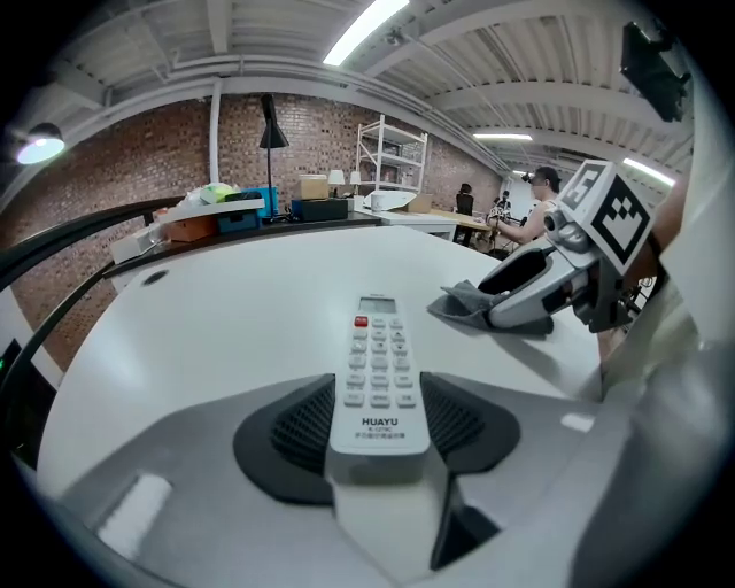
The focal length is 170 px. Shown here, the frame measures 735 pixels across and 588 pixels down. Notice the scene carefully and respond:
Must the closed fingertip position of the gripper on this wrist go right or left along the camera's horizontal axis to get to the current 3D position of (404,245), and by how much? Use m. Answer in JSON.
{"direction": "right", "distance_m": 0.072}

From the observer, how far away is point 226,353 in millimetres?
116

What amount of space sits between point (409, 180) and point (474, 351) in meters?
3.12

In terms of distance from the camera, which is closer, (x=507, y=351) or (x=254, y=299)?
(x=507, y=351)

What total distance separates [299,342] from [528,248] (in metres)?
0.27

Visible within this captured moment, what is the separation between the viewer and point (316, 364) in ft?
0.39

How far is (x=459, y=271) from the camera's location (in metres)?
0.29

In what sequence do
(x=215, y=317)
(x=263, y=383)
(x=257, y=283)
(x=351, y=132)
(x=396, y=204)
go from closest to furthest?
(x=263, y=383), (x=215, y=317), (x=257, y=283), (x=396, y=204), (x=351, y=132)

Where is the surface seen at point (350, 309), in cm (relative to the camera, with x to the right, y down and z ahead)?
(-2.1, 2.1, 17.9)

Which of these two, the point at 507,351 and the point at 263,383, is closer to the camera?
the point at 263,383

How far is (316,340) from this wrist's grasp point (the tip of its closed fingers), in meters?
0.06

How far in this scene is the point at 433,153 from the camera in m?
3.06

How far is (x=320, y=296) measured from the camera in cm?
19.7

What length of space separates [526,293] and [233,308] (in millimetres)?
297

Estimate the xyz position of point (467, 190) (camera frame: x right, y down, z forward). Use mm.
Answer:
(1717, -1772, 2587)

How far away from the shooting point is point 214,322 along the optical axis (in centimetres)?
14.2

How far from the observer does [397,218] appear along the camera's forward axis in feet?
2.51

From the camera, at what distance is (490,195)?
496.9 cm

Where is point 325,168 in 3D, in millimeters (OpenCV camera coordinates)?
(-693, -1858, 2280)

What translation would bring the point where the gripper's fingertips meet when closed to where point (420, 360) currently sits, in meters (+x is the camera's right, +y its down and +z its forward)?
(0.031, 0.002, 0.018)

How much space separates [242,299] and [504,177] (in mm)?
7709

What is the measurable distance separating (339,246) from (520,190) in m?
7.01

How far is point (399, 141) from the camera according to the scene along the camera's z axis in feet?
7.91

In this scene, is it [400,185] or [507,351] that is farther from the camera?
[400,185]

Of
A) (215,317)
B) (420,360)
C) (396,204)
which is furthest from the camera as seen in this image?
(396,204)

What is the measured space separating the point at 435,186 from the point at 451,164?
0.82 metres
